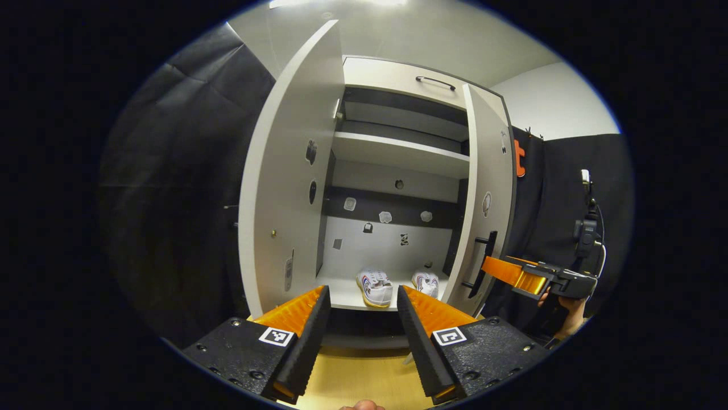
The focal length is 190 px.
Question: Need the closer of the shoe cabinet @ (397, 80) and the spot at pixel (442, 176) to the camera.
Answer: The shoe cabinet @ (397, 80)

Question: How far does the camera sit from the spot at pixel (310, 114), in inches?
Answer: 7.3 inches

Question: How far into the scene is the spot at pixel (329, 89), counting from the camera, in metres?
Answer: 0.233 metres

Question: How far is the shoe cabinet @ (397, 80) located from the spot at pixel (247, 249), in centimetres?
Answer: 50.8 centimetres

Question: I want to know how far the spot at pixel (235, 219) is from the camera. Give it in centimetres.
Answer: 66.7 centimetres

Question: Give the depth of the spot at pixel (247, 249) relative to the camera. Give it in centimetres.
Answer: 11.1 centimetres

